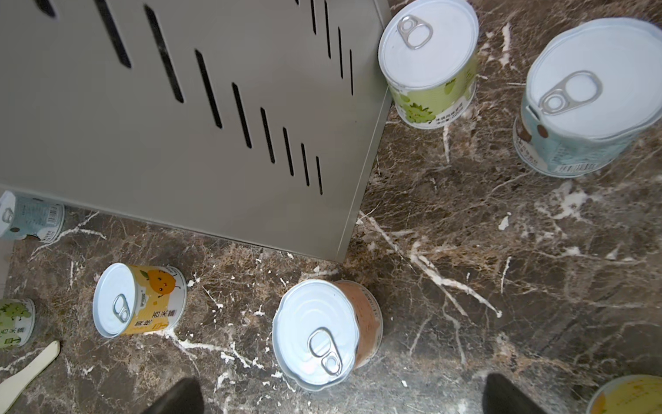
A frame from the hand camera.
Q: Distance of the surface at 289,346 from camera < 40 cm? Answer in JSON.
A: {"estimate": true}
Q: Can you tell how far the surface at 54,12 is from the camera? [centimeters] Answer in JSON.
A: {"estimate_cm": 8}
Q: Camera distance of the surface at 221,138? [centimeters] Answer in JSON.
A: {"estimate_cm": 14}
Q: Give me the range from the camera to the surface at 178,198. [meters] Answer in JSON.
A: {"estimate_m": 0.13}
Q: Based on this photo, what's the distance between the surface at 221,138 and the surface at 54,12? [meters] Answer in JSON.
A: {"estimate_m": 0.06}
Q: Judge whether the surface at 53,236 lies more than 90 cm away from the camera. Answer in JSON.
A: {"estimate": false}
